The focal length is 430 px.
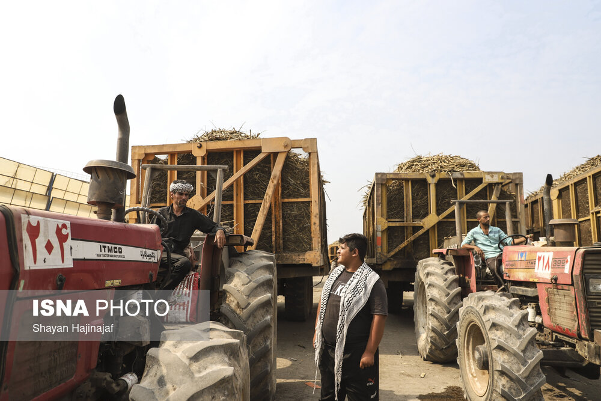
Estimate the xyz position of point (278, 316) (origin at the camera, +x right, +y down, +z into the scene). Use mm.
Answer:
(-473, 2500, 9312)

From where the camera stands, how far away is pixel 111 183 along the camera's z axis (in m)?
2.60

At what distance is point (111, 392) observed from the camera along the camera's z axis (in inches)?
95.7

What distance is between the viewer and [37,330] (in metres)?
1.97

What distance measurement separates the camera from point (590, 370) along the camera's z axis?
379 centimetres

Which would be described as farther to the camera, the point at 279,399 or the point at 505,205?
the point at 505,205

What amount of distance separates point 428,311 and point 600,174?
157 inches

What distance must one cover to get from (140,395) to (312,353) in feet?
15.2

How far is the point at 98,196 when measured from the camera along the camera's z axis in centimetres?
258

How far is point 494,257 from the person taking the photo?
17.5 feet

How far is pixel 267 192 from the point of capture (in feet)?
21.2

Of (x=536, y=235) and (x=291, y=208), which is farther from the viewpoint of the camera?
(x=536, y=235)

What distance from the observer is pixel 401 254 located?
8398 mm

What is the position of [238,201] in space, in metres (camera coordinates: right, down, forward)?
(-0.96, 0.02, 6.65)

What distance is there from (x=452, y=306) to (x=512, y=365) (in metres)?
2.05

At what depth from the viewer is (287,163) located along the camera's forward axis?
673cm

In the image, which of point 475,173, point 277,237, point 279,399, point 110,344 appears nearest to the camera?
point 110,344

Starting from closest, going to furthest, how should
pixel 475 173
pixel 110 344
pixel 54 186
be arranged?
pixel 110 344
pixel 475 173
pixel 54 186

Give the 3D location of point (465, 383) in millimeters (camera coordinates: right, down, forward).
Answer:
(1636, 1818, 4285)

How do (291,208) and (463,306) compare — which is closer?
(463,306)

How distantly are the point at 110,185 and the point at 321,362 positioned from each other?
1.80 meters

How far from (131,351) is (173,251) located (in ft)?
3.75

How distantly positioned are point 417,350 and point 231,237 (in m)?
4.01
